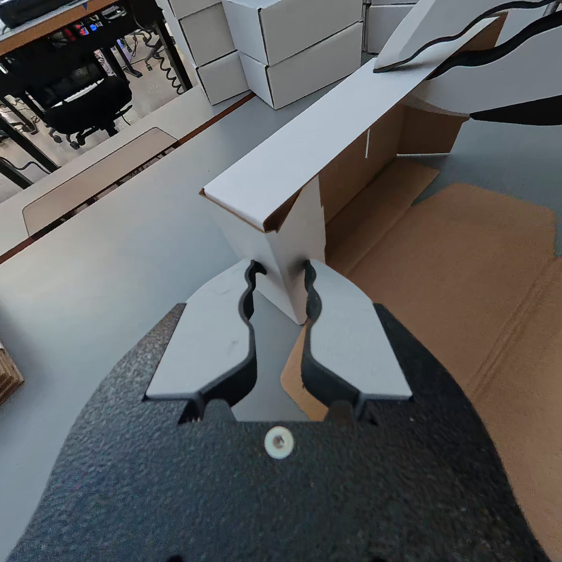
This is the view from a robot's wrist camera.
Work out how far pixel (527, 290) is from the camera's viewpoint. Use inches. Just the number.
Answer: 6.3
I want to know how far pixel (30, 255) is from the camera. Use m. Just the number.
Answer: 0.306
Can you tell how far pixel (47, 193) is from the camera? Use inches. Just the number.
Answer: 15.2
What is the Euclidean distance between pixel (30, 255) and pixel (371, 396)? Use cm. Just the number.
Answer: 43.0
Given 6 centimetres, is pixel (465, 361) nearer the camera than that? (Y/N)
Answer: N.
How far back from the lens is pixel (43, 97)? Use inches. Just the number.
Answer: 59.5
